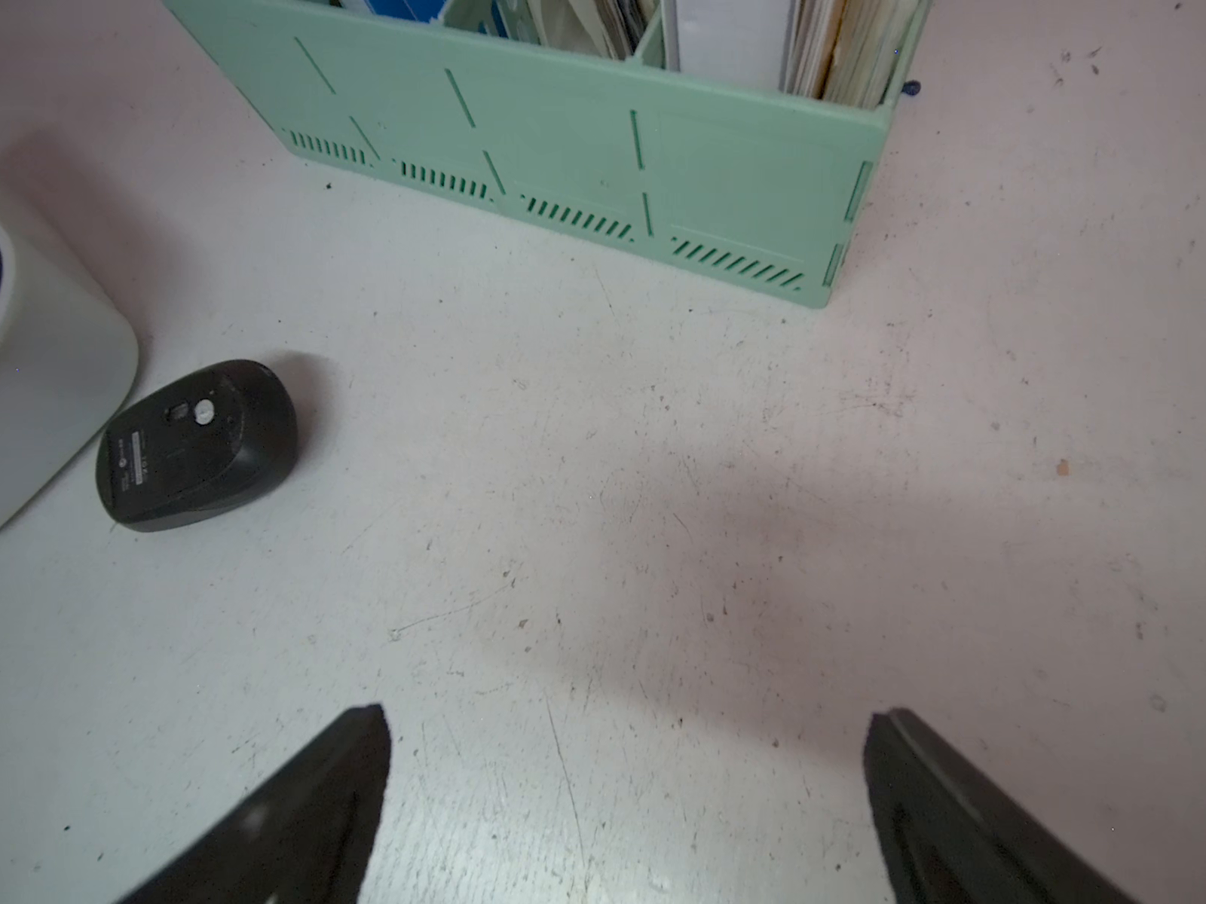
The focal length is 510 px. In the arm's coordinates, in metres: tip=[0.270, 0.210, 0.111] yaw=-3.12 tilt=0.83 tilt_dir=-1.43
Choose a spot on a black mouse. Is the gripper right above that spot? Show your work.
Black mouse: at (199, 446)
Where the gripper would land: (675, 697)
Error right in the picture ≈ -0.202 m
Error up in the picture ≈ 0.090 m
Picture right, in the arm's axes = (cos(yaw), sin(yaw)) = (cos(-3.12), sin(-3.12)) = (-1.000, -0.022)
Picture up, in the arm's axes = (-sin(yaw), cos(yaw)) = (0.022, -1.000)
Move = error right × picture right + error up × picture up = -0.202 × (-1.000, -0.022) + 0.090 × (0.022, -1.000) = (0.204, -0.086) m
Goal = tip + move = (0.270, 0.210) + (0.204, -0.086) = (0.474, 0.124) m
Distance to move = √(0.204² + (-0.086)²) = 0.221 m
Lined up (within 0.02 m)? 0.221 ≥ 0.02, so no
